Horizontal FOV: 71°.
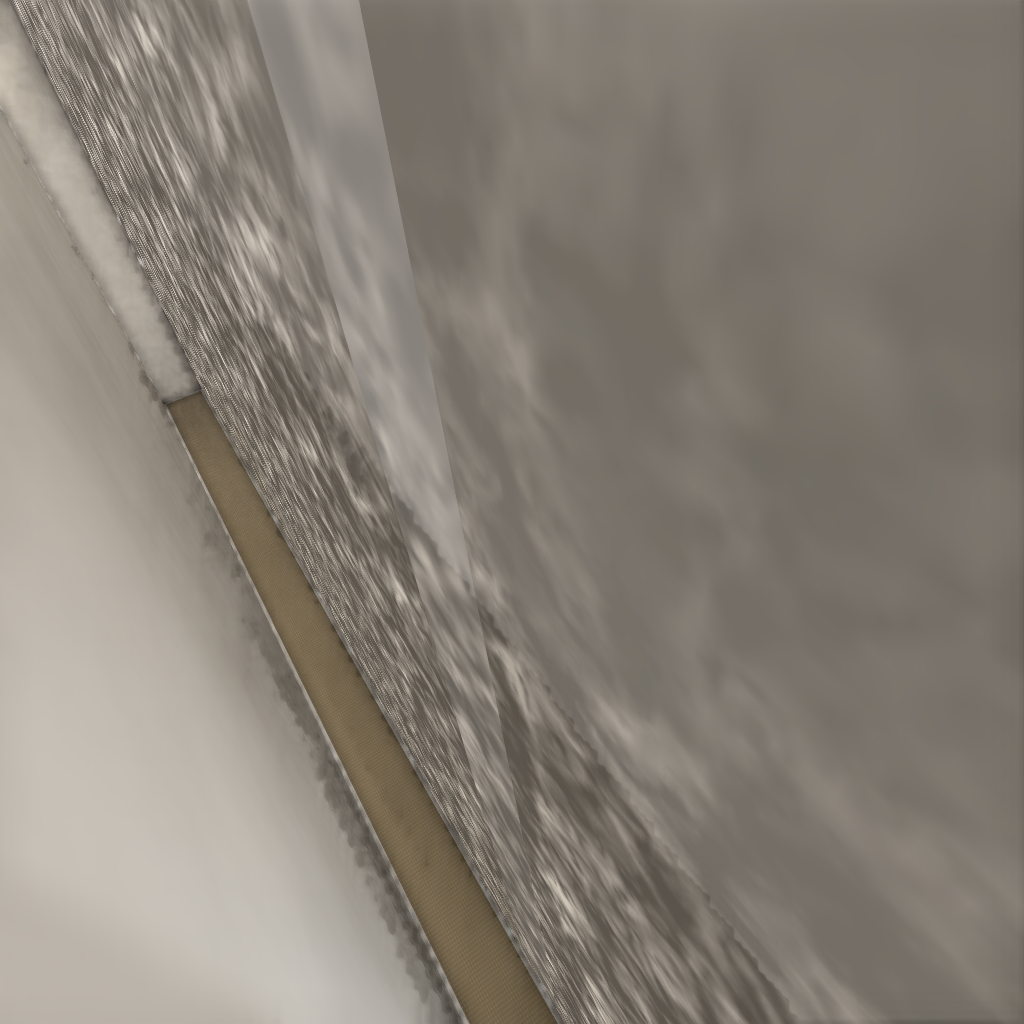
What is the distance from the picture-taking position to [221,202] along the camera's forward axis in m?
0.483

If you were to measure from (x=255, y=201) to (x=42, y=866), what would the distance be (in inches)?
13.54

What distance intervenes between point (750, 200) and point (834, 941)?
0.186m

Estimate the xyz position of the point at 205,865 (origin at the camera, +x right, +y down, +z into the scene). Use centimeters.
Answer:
(-11.4, 13.1, 26.3)

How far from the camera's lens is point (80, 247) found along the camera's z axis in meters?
2.220

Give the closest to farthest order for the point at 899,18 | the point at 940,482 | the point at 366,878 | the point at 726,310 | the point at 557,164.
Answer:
the point at 899,18, the point at 940,482, the point at 726,310, the point at 557,164, the point at 366,878

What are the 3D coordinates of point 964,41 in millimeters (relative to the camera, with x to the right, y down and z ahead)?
(45, -47, 71)

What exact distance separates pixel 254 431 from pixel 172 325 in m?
1.427

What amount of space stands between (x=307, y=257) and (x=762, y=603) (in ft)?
0.943

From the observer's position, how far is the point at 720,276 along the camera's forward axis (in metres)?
0.114

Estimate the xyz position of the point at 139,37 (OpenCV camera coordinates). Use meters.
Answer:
(-0.246, -0.313, 0.469)

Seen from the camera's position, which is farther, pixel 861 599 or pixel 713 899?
pixel 713 899

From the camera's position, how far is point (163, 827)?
239 millimetres

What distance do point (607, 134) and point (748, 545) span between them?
0.080 metres

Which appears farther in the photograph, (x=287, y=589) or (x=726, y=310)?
(x=287, y=589)

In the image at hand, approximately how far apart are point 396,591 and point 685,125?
530mm

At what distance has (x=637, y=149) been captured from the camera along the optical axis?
4.62 inches

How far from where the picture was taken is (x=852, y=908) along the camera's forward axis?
0.170 m

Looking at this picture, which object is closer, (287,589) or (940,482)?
(940,482)

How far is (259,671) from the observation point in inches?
35.01

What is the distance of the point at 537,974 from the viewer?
1.274 metres

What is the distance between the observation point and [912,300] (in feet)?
0.288

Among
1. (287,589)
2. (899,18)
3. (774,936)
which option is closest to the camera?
(899,18)
